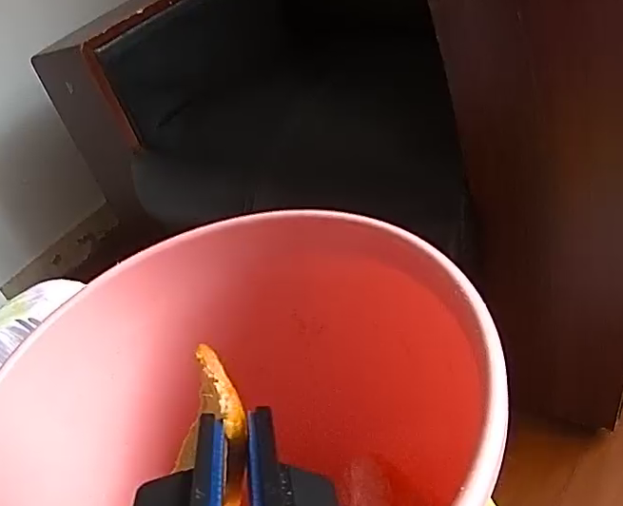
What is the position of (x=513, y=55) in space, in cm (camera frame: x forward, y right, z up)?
(42.2, 16.0, 15.3)

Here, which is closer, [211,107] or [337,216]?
[337,216]

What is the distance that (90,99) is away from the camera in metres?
0.833

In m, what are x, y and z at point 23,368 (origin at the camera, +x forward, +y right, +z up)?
(0.252, -0.136, -0.055)

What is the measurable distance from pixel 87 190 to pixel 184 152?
674mm

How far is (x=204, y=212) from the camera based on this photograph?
768 mm

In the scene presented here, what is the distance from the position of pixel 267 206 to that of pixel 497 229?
279 mm

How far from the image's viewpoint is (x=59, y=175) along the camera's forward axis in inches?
51.53

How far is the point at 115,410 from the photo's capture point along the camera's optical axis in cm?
29.0

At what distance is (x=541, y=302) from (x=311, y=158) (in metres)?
0.308

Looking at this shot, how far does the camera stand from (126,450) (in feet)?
0.965

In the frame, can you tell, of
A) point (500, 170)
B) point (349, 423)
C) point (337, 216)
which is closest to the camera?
point (337, 216)

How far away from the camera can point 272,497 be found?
91mm

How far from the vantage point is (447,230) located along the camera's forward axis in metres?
0.554

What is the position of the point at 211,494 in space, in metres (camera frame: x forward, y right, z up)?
(0.092, -0.016, -0.041)

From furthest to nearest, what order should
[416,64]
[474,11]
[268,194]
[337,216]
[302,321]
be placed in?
[416,64]
[268,194]
[474,11]
[302,321]
[337,216]

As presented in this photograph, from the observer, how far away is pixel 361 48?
0.931 m

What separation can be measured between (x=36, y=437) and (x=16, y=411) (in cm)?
1.7

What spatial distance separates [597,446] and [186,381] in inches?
22.30

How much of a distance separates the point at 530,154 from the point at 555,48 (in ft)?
0.335

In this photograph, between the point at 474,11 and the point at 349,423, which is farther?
the point at 474,11

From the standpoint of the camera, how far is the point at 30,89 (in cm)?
120.5
